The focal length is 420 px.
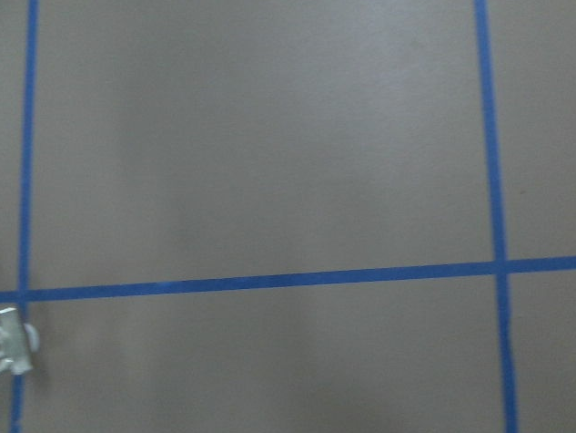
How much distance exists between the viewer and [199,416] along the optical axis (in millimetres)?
337

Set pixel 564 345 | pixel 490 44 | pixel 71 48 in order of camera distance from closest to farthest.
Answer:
pixel 564 345, pixel 490 44, pixel 71 48

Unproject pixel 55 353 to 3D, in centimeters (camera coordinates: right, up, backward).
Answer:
(-19.5, -11.5, -35.2)

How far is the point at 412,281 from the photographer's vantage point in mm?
332

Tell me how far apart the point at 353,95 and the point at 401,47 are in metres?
0.057

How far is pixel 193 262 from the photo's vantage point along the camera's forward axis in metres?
0.350

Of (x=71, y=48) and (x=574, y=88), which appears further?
(x=71, y=48)

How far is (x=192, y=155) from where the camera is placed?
14.15 inches

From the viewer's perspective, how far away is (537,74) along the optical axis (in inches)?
13.34

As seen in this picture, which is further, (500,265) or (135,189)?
(135,189)

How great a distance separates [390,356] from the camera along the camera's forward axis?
328 millimetres

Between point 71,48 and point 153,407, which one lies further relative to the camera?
point 71,48

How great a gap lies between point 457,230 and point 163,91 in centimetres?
27.4

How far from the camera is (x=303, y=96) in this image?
1.165 feet

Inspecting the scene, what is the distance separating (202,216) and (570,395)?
316 mm

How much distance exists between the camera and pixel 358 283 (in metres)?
0.336

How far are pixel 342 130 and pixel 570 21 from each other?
206 mm

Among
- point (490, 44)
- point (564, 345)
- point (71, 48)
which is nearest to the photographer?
point (564, 345)

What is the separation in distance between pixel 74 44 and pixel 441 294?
387mm

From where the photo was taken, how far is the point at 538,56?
13.39 inches

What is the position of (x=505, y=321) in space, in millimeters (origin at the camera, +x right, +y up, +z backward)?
(167, -80, -323)

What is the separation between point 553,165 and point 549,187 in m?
0.018

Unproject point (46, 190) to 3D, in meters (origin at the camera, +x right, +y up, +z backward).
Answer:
(-0.212, 0.022, -0.368)
